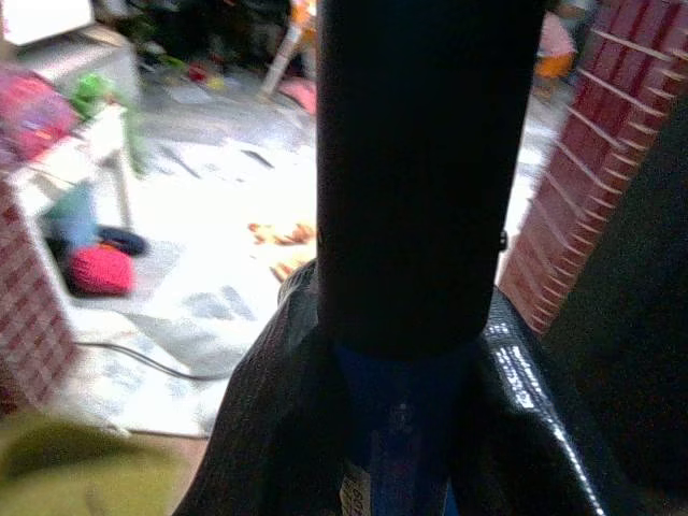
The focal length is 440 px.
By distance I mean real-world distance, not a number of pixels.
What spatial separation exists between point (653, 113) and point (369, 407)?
56.2 centimetres

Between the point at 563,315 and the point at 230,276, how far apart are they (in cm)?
90.3

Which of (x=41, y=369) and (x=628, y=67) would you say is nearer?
(x=628, y=67)

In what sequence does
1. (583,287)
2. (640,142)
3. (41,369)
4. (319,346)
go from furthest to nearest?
(41,369), (583,287), (640,142), (319,346)

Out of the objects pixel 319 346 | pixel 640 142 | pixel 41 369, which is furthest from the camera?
pixel 41 369

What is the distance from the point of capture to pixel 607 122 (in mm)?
547

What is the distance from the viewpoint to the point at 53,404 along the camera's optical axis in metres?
0.92

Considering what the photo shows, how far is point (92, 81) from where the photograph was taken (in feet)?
3.67

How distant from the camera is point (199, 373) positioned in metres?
1.01

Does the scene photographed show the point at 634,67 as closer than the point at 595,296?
Yes

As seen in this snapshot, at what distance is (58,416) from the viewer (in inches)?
29.20

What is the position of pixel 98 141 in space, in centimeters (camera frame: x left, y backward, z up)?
(60.1, -108.1, 27.5)

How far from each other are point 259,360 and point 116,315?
120.3cm

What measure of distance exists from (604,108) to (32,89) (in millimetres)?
1051

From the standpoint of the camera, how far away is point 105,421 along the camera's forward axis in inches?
35.25

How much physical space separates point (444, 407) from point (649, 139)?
0.55 meters

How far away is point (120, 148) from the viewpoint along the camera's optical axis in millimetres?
1189

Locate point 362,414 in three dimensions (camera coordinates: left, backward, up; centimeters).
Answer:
(-0.3, -6.2, -2.3)

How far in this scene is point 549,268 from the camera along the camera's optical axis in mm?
658

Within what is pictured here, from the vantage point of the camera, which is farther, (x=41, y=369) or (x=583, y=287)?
(x=41, y=369)

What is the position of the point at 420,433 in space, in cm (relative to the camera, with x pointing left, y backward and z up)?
(-1.2, -6.4, -2.7)

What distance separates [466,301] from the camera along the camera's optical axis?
0.06 metres

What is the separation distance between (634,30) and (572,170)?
0.588 ft
